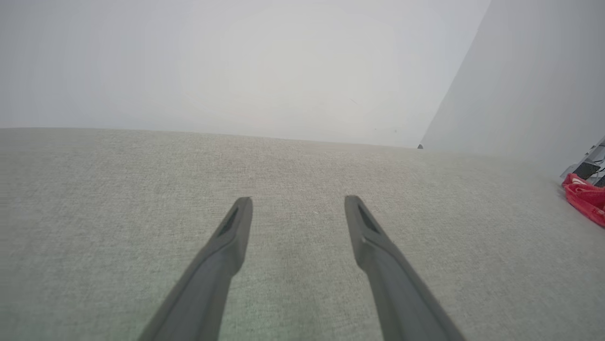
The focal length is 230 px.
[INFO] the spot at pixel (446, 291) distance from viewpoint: 16.7 cm
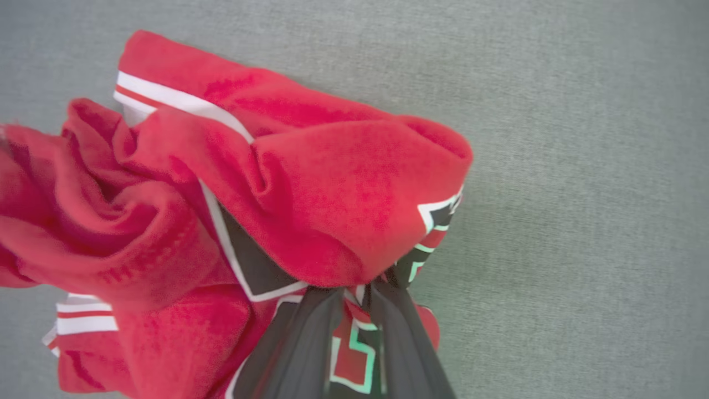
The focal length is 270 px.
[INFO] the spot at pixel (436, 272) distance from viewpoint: 14.8 cm
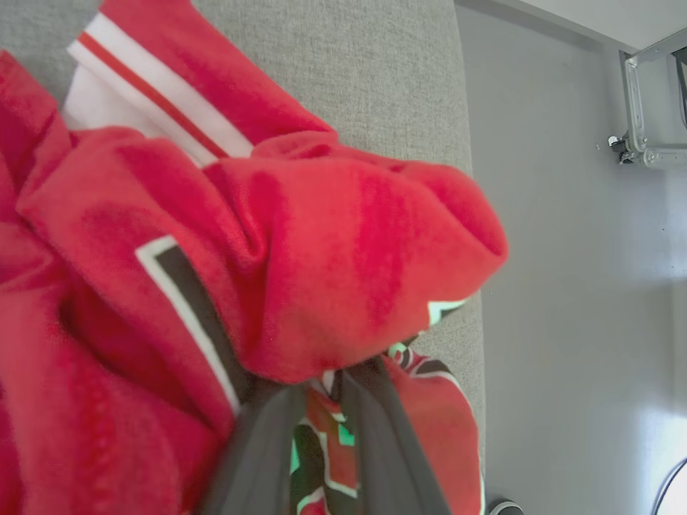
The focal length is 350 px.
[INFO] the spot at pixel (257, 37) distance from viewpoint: 15.9 cm
